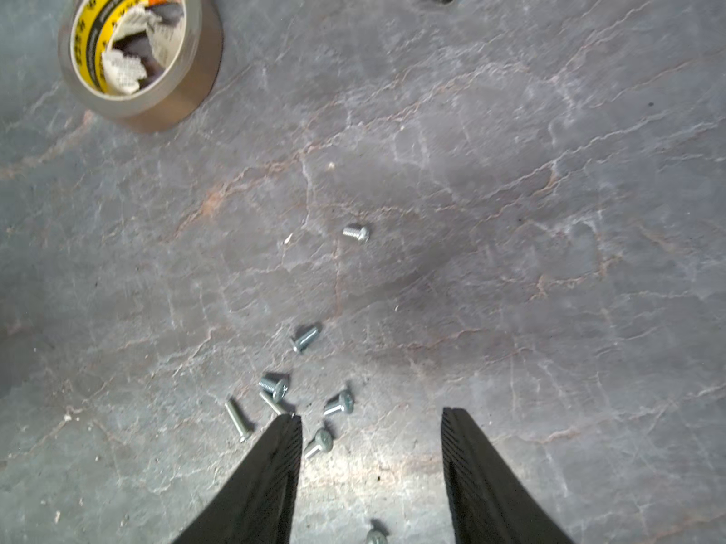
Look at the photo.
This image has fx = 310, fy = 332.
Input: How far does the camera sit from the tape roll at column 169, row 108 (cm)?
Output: 18.8 centimetres
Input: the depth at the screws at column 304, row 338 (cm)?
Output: 17.0 centimetres
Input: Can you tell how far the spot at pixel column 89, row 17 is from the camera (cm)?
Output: 19.7 centimetres
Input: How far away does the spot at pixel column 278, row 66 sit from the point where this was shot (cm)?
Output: 18.9 centimetres
